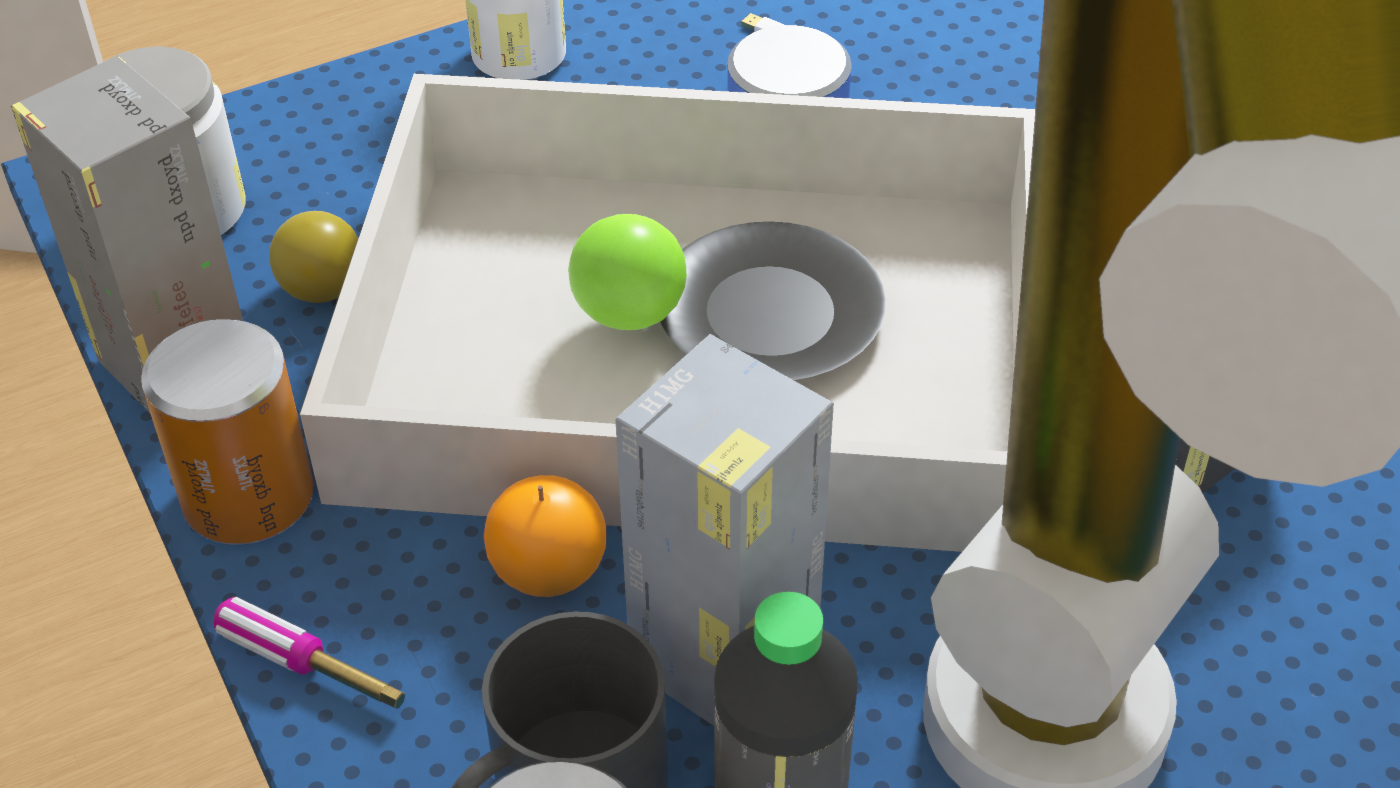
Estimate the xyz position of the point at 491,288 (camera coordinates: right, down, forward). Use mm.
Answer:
(-131, -66, 1186)

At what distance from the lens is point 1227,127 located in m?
0.52

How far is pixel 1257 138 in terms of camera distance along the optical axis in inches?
20.26

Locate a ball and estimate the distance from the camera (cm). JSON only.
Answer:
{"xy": [312, 255], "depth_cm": 114.2}

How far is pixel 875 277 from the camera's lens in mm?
1170

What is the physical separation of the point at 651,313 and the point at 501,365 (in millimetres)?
100

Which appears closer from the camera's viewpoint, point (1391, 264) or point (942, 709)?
point (1391, 264)

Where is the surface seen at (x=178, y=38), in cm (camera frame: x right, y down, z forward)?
(-79.0, -53.9, 286.3)

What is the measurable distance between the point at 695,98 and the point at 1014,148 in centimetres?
20.6

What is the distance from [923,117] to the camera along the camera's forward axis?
1.19 meters

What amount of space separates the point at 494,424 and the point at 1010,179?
0.41m

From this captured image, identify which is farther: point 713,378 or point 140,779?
point 140,779

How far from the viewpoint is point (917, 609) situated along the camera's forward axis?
3.337 feet

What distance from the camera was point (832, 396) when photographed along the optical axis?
1.12 metres

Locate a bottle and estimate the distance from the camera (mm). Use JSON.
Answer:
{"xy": [784, 701], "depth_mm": 838}

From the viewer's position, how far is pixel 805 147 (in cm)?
122.0

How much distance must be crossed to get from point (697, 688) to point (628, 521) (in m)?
0.11

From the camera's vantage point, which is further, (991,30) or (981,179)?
(991,30)

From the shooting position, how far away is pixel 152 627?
211.1 centimetres
